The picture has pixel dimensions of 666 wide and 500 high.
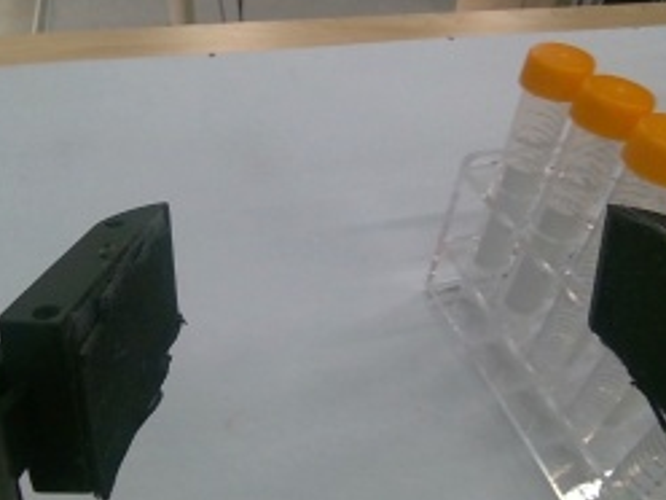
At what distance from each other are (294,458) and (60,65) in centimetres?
31.8

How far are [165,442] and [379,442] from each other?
2.95 inches

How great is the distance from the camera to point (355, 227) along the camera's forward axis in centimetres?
29.5

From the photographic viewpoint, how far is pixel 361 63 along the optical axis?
0.431 m

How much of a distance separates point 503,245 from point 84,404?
0.569ft

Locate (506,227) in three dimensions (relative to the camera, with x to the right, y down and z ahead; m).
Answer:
(0.060, -0.008, 0.203)

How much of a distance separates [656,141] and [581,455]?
0.387 ft

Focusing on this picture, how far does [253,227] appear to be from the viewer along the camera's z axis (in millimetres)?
287

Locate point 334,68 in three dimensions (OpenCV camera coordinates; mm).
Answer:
(1, -132, 420)

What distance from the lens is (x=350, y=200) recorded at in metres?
0.310

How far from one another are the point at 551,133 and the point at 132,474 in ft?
0.576

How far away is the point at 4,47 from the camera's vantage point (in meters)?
0.432

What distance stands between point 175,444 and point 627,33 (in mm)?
532

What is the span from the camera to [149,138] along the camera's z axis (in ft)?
1.094

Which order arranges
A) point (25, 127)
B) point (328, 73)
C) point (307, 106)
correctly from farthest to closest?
point (328, 73)
point (307, 106)
point (25, 127)

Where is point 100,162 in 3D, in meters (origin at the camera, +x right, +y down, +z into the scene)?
(-0.126, -0.047, 0.312)

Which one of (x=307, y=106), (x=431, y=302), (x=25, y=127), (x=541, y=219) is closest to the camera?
(x=541, y=219)

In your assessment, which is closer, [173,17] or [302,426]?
[302,426]

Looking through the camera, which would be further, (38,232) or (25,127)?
(25,127)

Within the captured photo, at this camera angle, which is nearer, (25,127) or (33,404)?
(33,404)

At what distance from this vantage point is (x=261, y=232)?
284 millimetres

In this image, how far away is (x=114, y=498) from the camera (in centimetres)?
18.5

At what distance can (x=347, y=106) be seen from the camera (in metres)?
0.383
